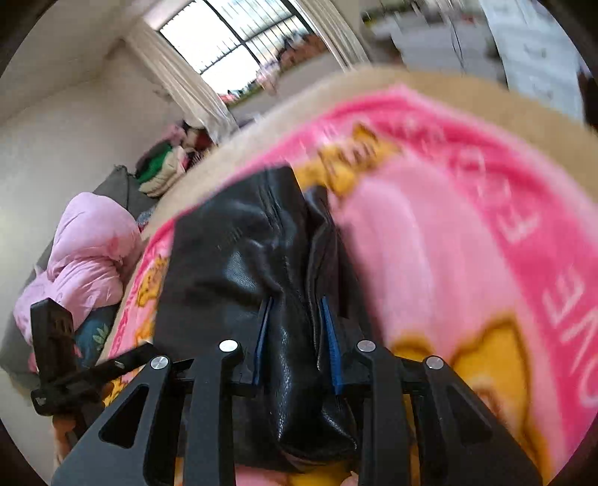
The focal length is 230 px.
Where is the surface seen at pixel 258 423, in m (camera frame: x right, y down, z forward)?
(-0.018, 0.084, 0.083)

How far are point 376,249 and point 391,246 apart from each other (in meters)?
0.01

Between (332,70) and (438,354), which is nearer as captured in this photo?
(438,354)

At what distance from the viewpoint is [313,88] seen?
1.18 metres

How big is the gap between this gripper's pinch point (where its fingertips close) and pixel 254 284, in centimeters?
3.5

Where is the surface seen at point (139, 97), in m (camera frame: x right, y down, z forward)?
(-1.992, -1.876, 1.924)

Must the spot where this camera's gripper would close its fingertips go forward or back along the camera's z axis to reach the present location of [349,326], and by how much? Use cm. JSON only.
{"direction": "back", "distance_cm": 3.6}

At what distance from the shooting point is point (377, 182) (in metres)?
0.26

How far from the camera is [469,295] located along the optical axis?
126 millimetres

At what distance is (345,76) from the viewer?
1.00 meters

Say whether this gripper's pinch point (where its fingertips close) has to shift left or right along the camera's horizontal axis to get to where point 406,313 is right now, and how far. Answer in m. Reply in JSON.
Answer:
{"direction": "right", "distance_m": 0.077}

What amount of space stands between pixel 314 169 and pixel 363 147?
95 mm

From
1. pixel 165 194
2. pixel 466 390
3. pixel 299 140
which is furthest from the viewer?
pixel 165 194

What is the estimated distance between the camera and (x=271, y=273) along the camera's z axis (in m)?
0.14

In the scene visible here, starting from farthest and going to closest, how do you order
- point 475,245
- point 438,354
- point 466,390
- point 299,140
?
1. point 299,140
2. point 475,245
3. point 438,354
4. point 466,390

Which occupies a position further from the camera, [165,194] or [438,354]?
[165,194]

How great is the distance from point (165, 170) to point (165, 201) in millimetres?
472

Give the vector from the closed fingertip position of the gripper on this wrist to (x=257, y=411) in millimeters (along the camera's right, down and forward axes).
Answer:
(-20, 42, -42)

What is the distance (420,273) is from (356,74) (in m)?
1.14

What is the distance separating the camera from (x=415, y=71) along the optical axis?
509 millimetres

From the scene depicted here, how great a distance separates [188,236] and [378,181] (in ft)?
0.75

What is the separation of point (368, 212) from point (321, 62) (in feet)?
8.66

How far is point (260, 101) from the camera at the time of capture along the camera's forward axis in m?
2.30

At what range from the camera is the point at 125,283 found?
0.84 m

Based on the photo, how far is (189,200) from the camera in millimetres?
930

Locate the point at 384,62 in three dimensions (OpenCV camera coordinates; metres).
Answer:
(0.977, -2.049, 1.818)

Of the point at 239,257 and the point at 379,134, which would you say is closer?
the point at 239,257
